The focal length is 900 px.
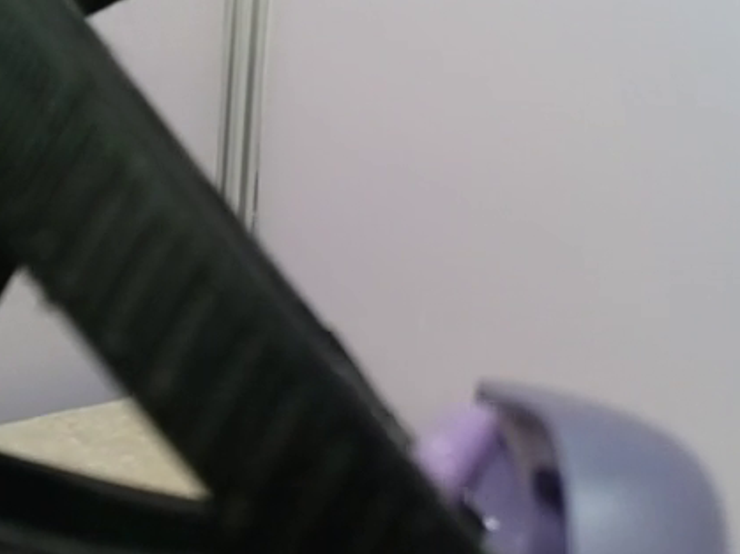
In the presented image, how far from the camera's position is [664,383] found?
62.0cm

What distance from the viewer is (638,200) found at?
0.624 metres

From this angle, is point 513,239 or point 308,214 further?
point 308,214

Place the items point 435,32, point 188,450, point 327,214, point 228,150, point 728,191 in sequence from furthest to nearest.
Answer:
point 228,150
point 327,214
point 435,32
point 728,191
point 188,450

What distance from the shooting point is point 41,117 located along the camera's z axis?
0.149 ft

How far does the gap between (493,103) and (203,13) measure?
12.91 inches

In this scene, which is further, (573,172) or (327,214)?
(327,214)

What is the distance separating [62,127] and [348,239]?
0.786m

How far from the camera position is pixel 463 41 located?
2.360 ft

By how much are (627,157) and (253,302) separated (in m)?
0.615

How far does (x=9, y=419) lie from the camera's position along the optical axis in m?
0.792

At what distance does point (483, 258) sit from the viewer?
72.6 cm

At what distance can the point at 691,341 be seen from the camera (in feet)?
1.979

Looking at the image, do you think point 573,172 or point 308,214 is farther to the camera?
point 308,214

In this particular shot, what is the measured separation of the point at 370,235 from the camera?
81.3cm

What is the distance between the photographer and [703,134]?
0.585 metres

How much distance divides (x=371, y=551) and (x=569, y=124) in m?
0.641

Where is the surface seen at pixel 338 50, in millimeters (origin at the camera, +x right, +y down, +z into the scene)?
(-29, -209, 820)

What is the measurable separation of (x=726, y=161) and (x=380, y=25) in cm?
33.8

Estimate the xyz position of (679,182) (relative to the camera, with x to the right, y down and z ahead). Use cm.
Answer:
(21.1, -6.6, 60.1)

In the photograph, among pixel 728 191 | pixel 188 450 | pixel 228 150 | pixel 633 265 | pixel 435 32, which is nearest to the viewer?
pixel 188 450

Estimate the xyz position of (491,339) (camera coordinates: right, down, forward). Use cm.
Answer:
(9.9, 5.1, 72.6)

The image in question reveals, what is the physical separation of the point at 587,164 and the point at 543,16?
0.389ft
